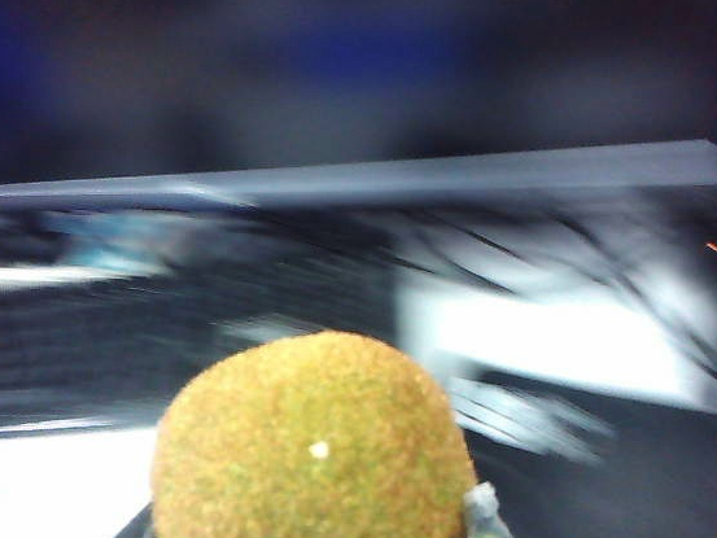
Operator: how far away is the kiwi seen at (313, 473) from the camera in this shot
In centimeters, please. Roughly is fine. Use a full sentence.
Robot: Measured from the camera, the kiwi seen at (313, 473) is 8 centimeters away.
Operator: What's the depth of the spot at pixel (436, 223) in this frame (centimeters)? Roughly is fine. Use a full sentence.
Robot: The spot at pixel (436, 223) is at a depth of 49 centimeters.
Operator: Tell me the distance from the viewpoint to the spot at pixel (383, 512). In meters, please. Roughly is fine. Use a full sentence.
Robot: Measured from the camera, the spot at pixel (383, 512) is 0.08 meters away.
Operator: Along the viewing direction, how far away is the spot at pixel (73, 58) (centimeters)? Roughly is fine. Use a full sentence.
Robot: The spot at pixel (73, 58) has a depth from the camera of 36 centimeters.
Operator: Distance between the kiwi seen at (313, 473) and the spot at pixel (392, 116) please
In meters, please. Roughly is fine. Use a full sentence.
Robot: Between the kiwi seen at (313, 473) and the spot at pixel (392, 116), the distance is 0.30 meters.
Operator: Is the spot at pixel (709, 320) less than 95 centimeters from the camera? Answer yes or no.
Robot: yes
